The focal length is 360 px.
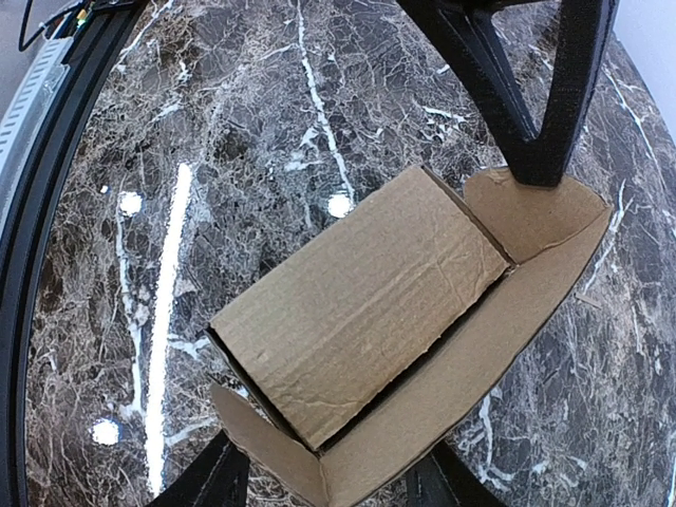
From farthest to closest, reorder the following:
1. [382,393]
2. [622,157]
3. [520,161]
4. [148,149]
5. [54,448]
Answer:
1. [622,157]
2. [148,149]
3. [54,448]
4. [382,393]
5. [520,161]

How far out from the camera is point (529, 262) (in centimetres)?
11.6

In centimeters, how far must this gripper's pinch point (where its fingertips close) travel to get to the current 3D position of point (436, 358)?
4.8

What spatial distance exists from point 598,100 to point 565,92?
0.390m

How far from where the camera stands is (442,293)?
0.415ft

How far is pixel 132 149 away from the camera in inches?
10.01

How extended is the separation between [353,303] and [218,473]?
2.89 inches

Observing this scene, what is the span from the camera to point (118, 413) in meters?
0.194

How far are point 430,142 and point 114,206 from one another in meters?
0.252

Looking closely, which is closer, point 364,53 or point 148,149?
point 148,149

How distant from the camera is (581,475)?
0.198 meters

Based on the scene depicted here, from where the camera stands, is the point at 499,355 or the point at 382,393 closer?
the point at 499,355

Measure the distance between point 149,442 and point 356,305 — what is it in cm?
17.4

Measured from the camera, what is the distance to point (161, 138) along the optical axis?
10.19 inches

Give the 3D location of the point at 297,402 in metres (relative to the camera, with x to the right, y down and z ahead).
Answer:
(-0.010, 0.049, 0.113)

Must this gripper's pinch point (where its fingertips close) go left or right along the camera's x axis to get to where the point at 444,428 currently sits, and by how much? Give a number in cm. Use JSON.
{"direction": "right", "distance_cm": 2.6}

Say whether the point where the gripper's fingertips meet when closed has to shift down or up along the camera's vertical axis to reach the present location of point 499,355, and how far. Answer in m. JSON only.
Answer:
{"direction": "up", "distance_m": 0.027}

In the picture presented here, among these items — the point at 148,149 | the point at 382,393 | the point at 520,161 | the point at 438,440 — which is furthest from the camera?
the point at 148,149

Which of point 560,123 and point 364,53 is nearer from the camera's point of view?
point 560,123

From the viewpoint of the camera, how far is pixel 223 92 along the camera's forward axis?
277mm

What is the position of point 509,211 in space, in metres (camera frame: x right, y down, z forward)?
(0.064, -0.015, 0.115)

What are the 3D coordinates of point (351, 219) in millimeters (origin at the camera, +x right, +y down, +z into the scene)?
(9, -13, 134)

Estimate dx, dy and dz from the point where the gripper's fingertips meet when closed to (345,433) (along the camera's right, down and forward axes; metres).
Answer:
(0.006, 0.010, 0.020)

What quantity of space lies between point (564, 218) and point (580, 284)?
8.01 inches

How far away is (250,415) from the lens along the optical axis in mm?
101

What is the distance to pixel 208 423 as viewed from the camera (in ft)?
0.652

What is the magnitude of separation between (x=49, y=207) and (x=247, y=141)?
0.176m
